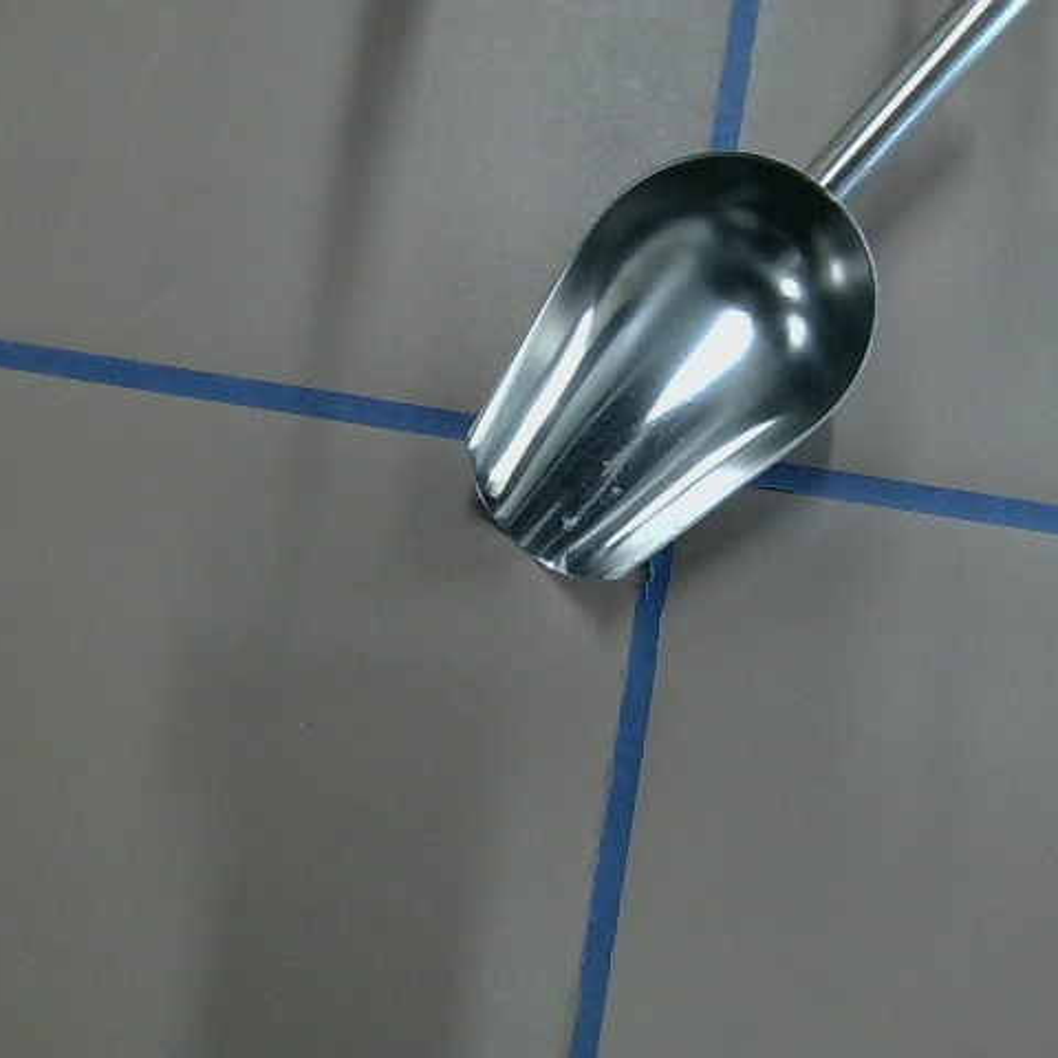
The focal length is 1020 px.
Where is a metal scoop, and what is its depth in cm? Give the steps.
Pixel: (677, 400)
Opposite edges: (636, 184), (869, 339)
Span in pixels = sqrt((869 - 636)^2 + (339 - 184)^2) = 280 px
Actual span: about 8.9 cm
Depth = focal length * actual span / span in pixels = 1020 * 8.9 / 280 = 32.4 cm
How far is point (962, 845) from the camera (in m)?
0.343
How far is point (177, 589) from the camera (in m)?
0.356
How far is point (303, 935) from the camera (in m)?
0.343
